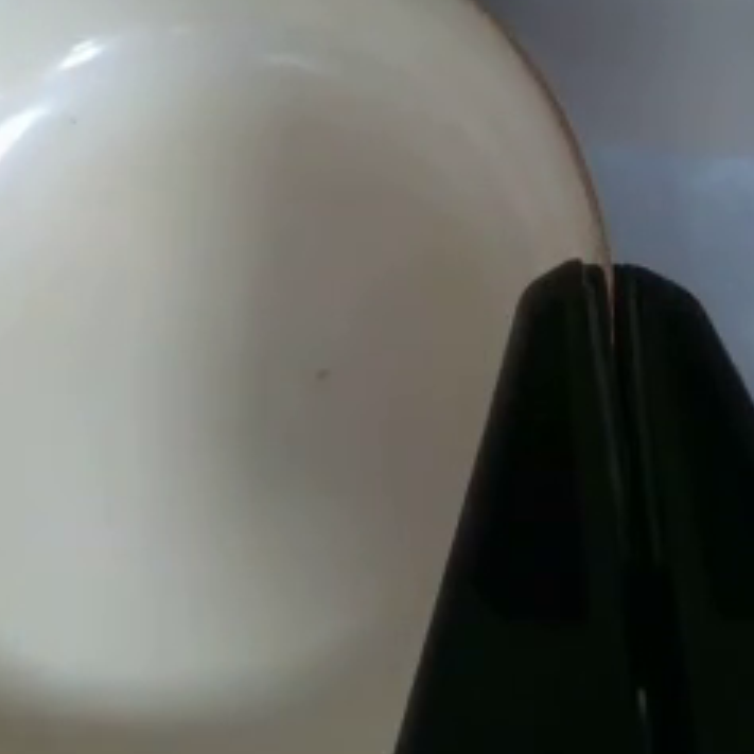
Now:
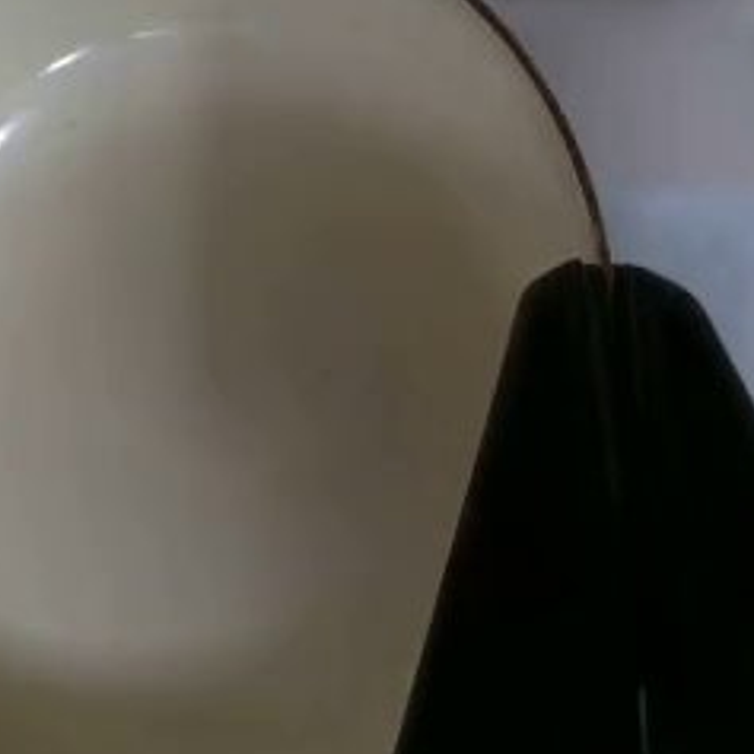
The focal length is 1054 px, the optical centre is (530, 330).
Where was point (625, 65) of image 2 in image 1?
[670, 61]
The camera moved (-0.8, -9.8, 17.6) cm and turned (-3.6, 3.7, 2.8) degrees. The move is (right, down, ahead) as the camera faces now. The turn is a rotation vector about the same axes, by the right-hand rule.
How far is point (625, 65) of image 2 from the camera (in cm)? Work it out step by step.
Match in image 1: (670, 61)
Lens distortion: small
Without the rotation = (670, 61) rotated by (3.6, -3.7, -2.8) degrees = (588, -14)
Shift in y = -14 − 65 = -79 px
Pixels from centre = -14 − 330 = -344 px
Depth = (focal length × move down − pixels from centre × move ahead) / shift = (1054 × (-9.8) − (-344) × 17.6) / (-79) = (-10329.2 − (-6054.4)) / (-79) = -4274.8 / (-79) = 54.1 cm
